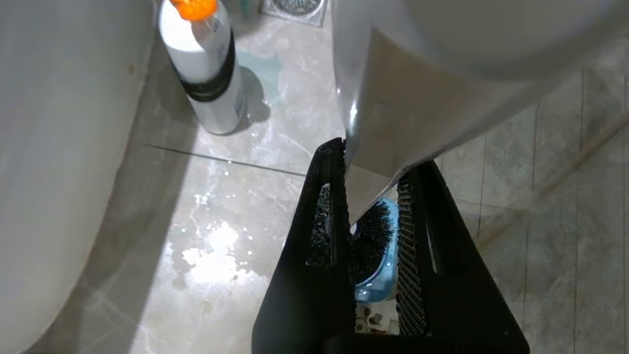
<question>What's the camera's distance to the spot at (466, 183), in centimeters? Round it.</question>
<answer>About 54 cm</answer>
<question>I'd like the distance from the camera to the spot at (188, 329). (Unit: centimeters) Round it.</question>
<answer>About 50 cm</answer>
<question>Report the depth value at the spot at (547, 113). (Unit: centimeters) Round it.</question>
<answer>About 58 cm</answer>
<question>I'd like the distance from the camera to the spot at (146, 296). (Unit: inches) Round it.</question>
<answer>About 20 in</answer>
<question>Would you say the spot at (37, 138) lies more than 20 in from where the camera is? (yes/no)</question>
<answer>No</answer>
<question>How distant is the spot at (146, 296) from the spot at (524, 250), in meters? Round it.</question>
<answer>About 0.52 m</answer>
